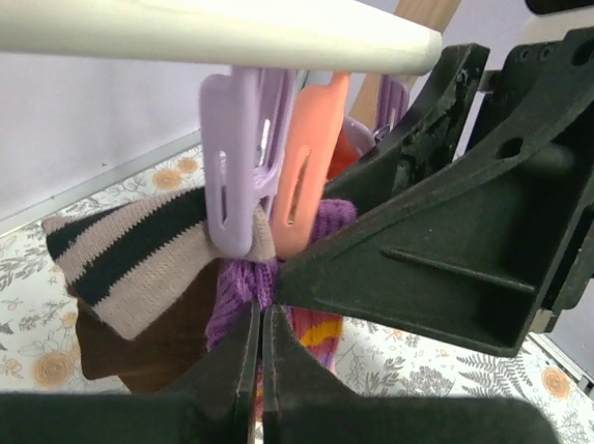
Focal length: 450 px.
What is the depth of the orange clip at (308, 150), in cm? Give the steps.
Real span ~ 5.5 cm
Edges: (282, 257), (325, 85)
Span in the image = sqrt((325 - 282)**2 + (257 - 85)**2) = 177 px
Depth = focal length * real span / span in the image = 450 * 5.5 / 177 = 14.0 cm
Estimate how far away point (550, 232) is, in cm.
13.5
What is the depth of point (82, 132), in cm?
55.2
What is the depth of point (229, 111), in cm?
10.2
